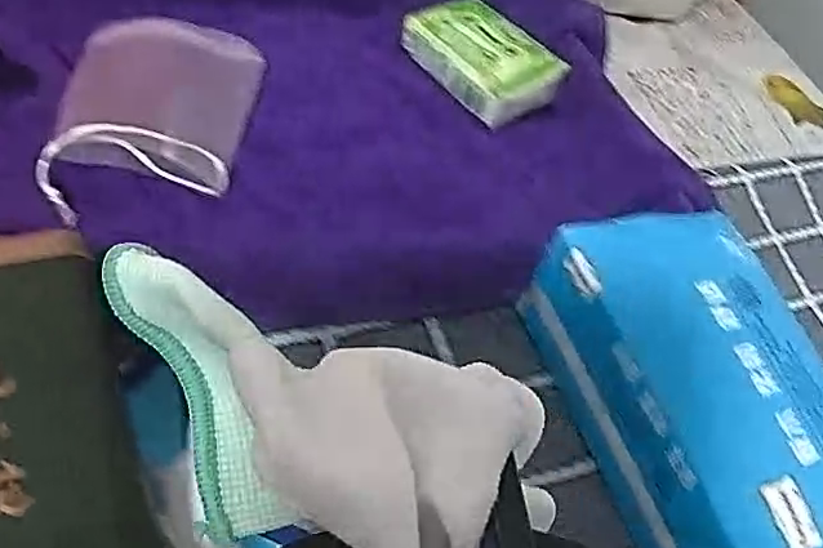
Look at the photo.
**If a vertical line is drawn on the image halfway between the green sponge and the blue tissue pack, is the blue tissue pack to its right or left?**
right

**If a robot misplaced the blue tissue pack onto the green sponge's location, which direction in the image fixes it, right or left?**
right

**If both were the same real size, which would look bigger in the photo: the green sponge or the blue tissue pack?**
the blue tissue pack

